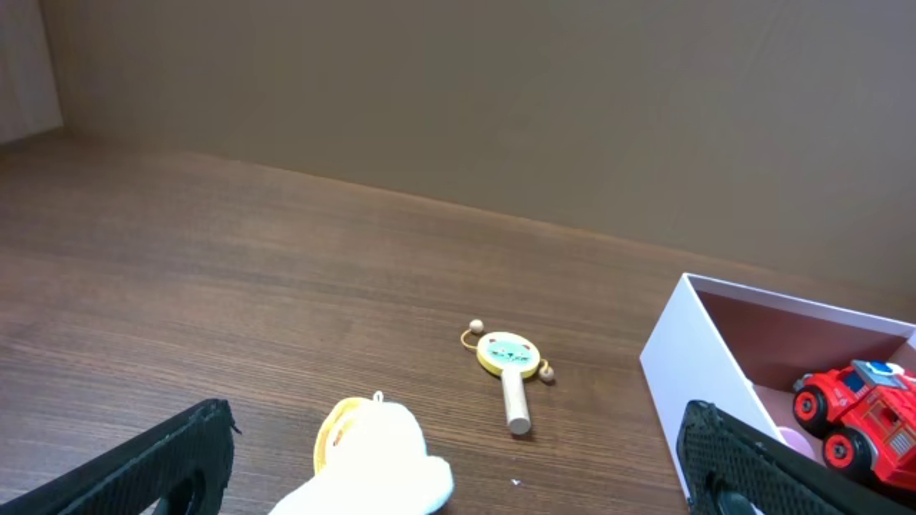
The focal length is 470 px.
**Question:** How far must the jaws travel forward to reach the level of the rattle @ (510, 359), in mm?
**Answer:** 216mm.

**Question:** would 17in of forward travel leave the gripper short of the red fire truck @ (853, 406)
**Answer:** Nope.

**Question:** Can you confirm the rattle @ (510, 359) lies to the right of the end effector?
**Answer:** Yep.

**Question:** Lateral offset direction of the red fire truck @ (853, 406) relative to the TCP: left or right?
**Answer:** Right.

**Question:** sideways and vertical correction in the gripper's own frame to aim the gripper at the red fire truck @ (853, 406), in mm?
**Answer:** 289mm to the right / 173mm down.

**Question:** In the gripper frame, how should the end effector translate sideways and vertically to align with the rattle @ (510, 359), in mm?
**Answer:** 40mm to the right / 155mm down.

